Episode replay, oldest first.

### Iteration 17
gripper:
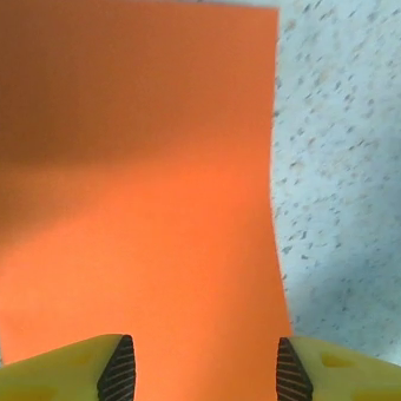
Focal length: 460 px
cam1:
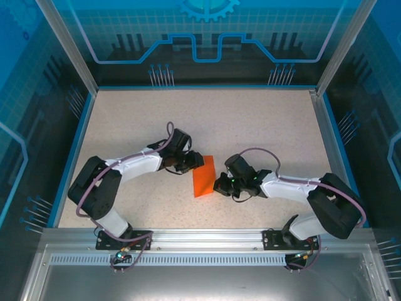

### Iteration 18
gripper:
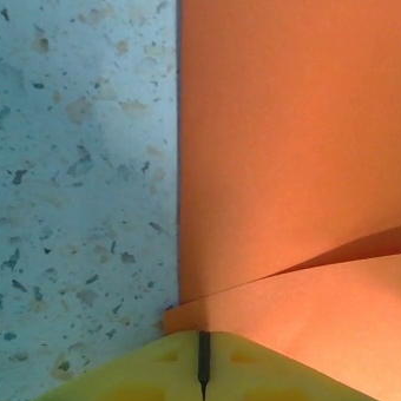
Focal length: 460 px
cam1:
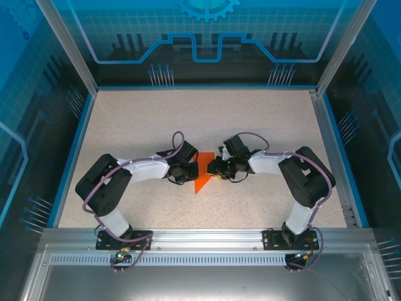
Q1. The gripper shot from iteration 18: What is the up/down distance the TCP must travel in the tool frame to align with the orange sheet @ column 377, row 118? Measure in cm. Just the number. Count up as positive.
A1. 4.2


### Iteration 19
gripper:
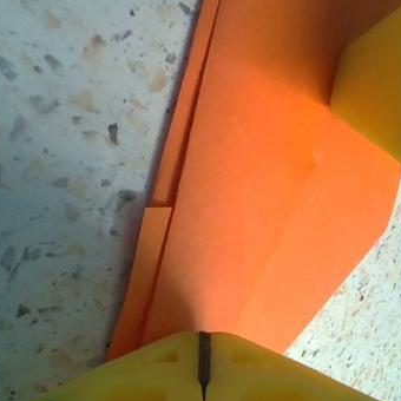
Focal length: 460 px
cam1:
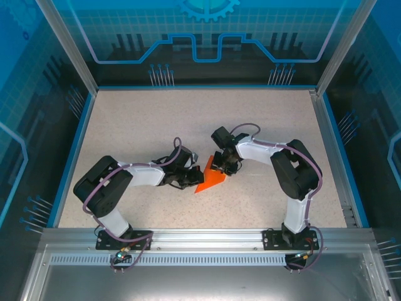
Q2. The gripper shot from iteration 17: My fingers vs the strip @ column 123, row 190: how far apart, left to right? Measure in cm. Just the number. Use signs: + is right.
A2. -2.4

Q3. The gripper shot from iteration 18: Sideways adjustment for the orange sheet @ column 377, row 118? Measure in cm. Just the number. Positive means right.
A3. 3.6

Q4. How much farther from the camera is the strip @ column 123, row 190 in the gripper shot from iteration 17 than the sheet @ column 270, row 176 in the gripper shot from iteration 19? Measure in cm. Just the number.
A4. 2.9

